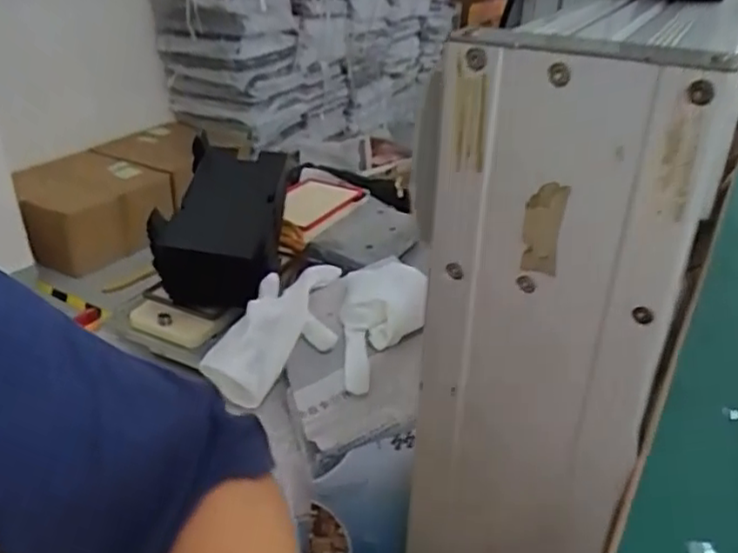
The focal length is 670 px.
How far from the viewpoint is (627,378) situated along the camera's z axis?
294mm

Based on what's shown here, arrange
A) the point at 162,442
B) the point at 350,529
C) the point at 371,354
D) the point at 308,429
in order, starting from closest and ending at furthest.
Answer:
1. the point at 162,442
2. the point at 350,529
3. the point at 308,429
4. the point at 371,354

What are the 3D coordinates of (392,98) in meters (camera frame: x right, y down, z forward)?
(0.084, -0.651, 2.452)

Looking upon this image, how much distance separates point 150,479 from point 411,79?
223.2cm

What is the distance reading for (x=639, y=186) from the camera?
24.9 cm

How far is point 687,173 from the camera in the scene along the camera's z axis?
0.239 meters

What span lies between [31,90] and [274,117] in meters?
0.667

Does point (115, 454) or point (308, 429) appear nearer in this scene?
point (115, 454)

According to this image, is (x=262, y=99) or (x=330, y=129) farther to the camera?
(x=330, y=129)

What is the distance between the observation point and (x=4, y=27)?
1.500 m

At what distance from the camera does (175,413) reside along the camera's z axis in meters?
0.273

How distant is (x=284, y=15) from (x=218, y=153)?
1.472 m

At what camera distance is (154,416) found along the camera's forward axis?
0.857 ft

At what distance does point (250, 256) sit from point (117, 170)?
153.3 centimetres

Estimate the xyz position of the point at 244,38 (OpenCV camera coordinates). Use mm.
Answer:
(-346, -664, 1867)

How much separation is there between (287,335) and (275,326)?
13 millimetres

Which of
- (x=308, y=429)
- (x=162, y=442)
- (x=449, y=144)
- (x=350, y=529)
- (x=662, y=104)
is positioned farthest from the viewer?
(x=308, y=429)

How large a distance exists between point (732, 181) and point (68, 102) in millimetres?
1390

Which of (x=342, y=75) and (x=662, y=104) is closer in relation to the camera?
(x=662, y=104)

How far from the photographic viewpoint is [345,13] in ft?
6.531

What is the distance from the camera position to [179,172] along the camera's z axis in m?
1.936

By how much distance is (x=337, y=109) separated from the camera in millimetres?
2293

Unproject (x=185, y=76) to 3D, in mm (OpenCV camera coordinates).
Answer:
(-560, -612, 2043)
